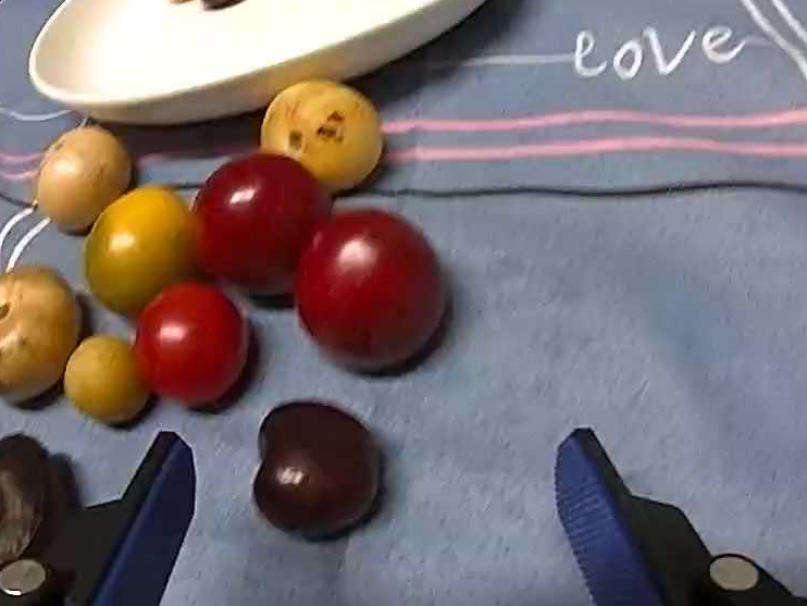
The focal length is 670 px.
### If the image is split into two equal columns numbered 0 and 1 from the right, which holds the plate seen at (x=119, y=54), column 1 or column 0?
column 1

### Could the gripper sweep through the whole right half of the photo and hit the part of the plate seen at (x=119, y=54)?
no

